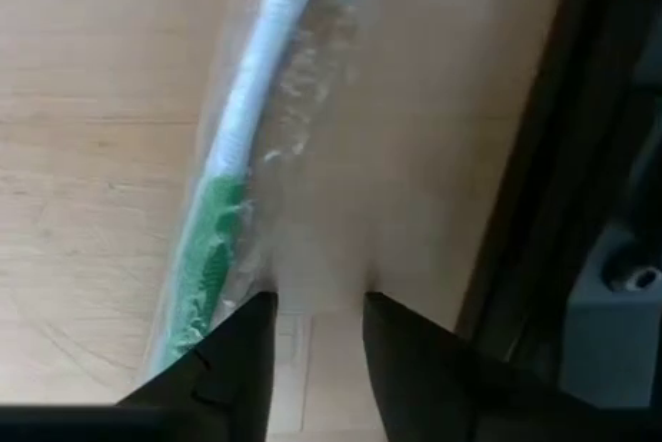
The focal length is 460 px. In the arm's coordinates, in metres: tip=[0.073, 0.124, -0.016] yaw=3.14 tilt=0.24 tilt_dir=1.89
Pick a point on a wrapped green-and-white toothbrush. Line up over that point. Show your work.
Wrapped green-and-white toothbrush: pixel (226, 185)
Where the gripper would land: (315, 309)
Gap right in the picture ≈ -0.019 m
Gap up in the picture ≈ 0.036 m
Picture right, in the arm's axes = (cos(yaw), sin(yaw)) = (cos(3.14), sin(3.14)) = (-1.000, 0.002)
Picture up, in the arm's axes = (-sin(yaw), cos(yaw)) = (-0.002, -1.000)
Move = gap right × picture right + gap up × picture up = -0.019 × (-1.000, 0.002) + 0.036 × (-0.002, -1.000) = (0.019, -0.036) m
Target = tip + move = (0.073, 0.124) + (0.019, -0.036) = (0.092, 0.088) m
Length of the move = √(0.019² + (-0.036)²) = 0.041 m
Already lined up (within 0.02 m)? 0.041 ≥ 0.02, so no
